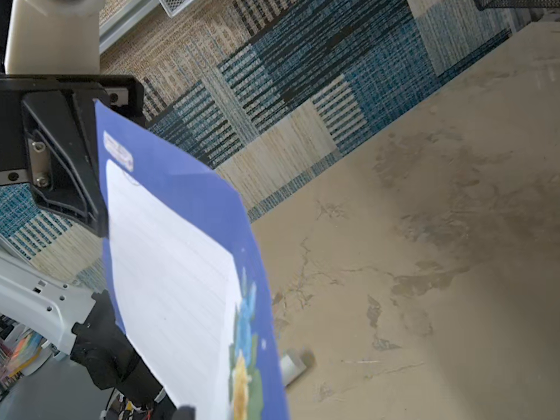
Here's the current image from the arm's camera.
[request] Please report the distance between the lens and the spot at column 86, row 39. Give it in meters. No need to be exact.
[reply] 0.19 m
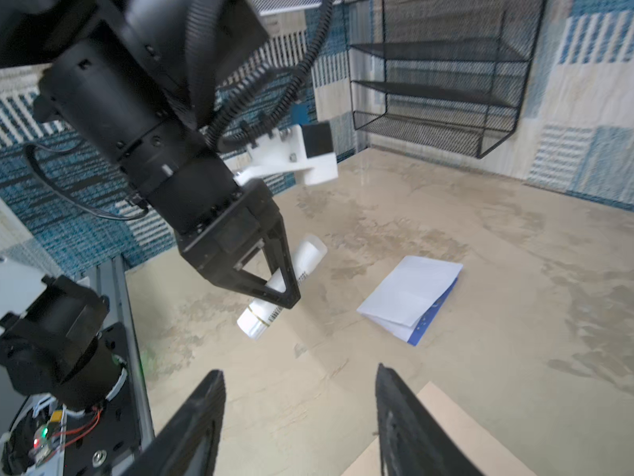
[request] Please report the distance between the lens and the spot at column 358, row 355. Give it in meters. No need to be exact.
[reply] 0.33 m
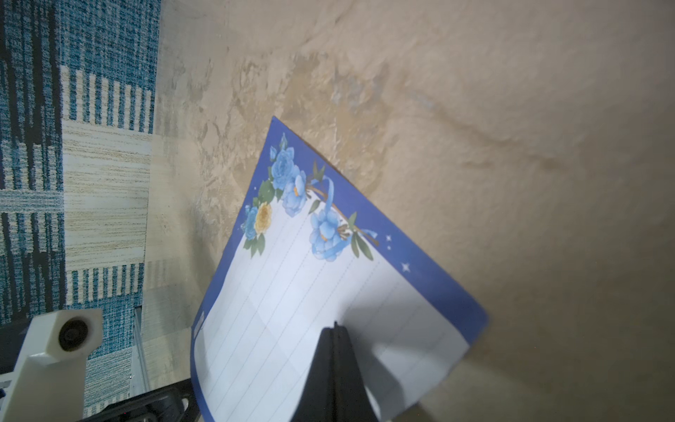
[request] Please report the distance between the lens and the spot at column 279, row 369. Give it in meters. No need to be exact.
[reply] 0.12 m
